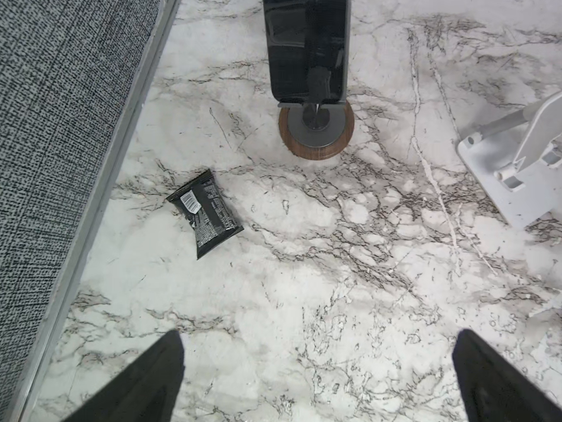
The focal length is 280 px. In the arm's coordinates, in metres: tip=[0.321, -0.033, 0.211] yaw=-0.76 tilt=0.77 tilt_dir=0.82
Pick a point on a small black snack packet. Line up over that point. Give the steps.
Small black snack packet: pixel (195, 199)
Going straight down, the gripper lands at: (315, 303)
Gap right in the picture ≈ -0.129 m
Gap up in the picture ≈ 0.099 m
Picture right, in the arm's axes = (cos(yaw), sin(yaw)) = (cos(-0.76), sin(-0.76)) = (0.725, -0.689)
Picture up, in the arm's axes = (-sin(yaw), cos(yaw)) = (0.689, 0.725)
Move = gap right × picture right + gap up × picture up = -0.129 × (0.725, -0.689) + 0.099 × (0.689, 0.725) = (-0.025, 0.161) m
New position = tip + move = (0.321, -0.033) + (-0.025, 0.161) = (0.296, 0.128) m
Distance to move = √((-0.025)² + 0.161²) = 0.163 m
Lined up before moving (within 0.02 m)? 0.163 ≥ 0.02, so no
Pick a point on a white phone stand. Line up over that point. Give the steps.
White phone stand: pixel (510, 173)
Going straight down, the gripper lands at: (315, 303)
Gap right in the picture ≈ 0.198 m
Gap up in the picture ≈ 0.117 m
Picture right, in the arm's axes = (cos(yaw), sin(yaw)) = (cos(-0.76), sin(-0.76)) = (0.725, -0.689)
Picture up, in the arm's axes = (-sin(yaw), cos(yaw)) = (0.689, 0.725)
Move = gap right × picture right + gap up × picture up = 0.198 × (0.725, -0.689) + 0.117 × (0.689, 0.725) = (0.224, -0.052) m
New position = tip + move = (0.321, -0.033) + (0.224, -0.052) = (0.545, -0.085) m
Distance to move = √(0.224² + (-0.052)²) = 0.230 m
Lined up before moving (within 0.02 m)? 0.230 ≥ 0.02, so no
